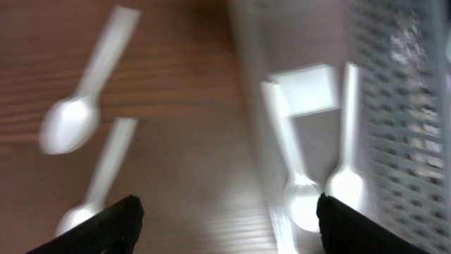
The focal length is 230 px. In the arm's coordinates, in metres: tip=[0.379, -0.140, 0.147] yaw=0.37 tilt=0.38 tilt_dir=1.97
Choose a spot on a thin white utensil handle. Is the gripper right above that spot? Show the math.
Thin white utensil handle: pixel (120, 28)
Where the gripper would land: (228, 147)
Gap right in the picture ≈ -0.113 m
Gap up in the picture ≈ 0.123 m
Picture right, in the arm's axes = (cos(yaw), sin(yaw)) = (cos(0.37), sin(0.37)) = (0.932, 0.362)
Picture up, in the arm's axes = (-sin(yaw), cos(yaw)) = (-0.362, 0.932)
Move = gap right · picture right + gap up · picture up = -0.113 · (0.932, 0.362) + 0.123 · (-0.362, 0.932) = (-0.150, 0.074) m
Target = tip + move = (0.379, -0.140) + (-0.150, 0.074) = (0.229, -0.066) m
Length of the move = √((-0.150)² + 0.074²) = 0.167 m
Lined up (within 0.02 m)? 0.167 ≥ 0.02, so no
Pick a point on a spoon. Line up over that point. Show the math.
Spoon: pixel (71, 119)
Where the gripper would land: (228, 147)
Gap right in the picture ≈ -0.163 m
Gap up in the picture ≈ 0.029 m
Picture right, in the arm's axes = (cos(yaw), sin(yaw)) = (cos(0.37), sin(0.37)) = (0.932, 0.362)
Picture up, in the arm's axes = (-sin(yaw), cos(yaw)) = (-0.362, 0.932)
Move = gap right · picture right + gap up · picture up = -0.163 · (0.932, 0.362) + 0.029 · (-0.362, 0.932) = (-0.162, -0.032) m
Target = tip + move = (0.379, -0.140) + (-0.162, -0.032) = (0.217, -0.172) m
Length of the move = √((-0.162)² + (-0.032)²) = 0.165 m
Lined up already (within 0.02 m)? 0.165 ≥ 0.02, so no
